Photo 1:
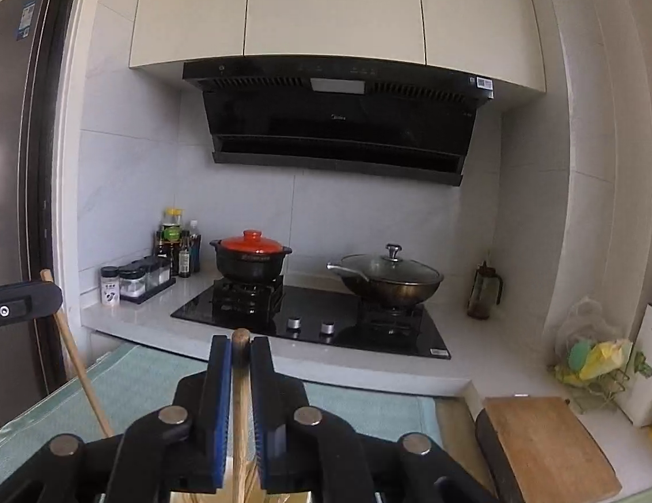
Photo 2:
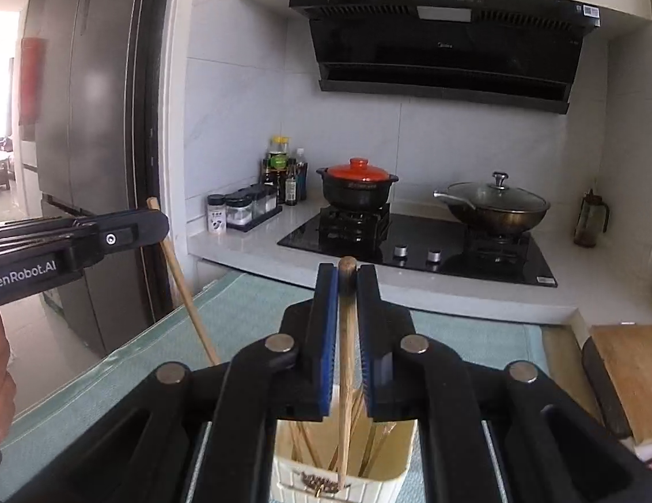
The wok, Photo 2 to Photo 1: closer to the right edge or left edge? left edge
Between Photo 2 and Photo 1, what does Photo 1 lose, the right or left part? left
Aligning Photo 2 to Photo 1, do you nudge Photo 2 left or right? left
